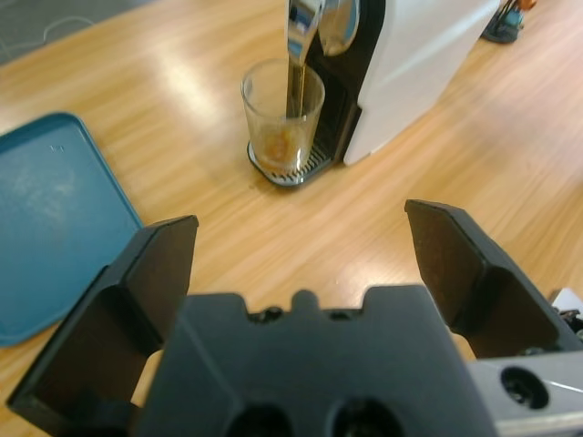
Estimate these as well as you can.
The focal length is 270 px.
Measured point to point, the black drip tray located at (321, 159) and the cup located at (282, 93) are 3 inches apart.
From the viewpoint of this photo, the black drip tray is 12 inches away.
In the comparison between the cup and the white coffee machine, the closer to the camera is the white coffee machine.
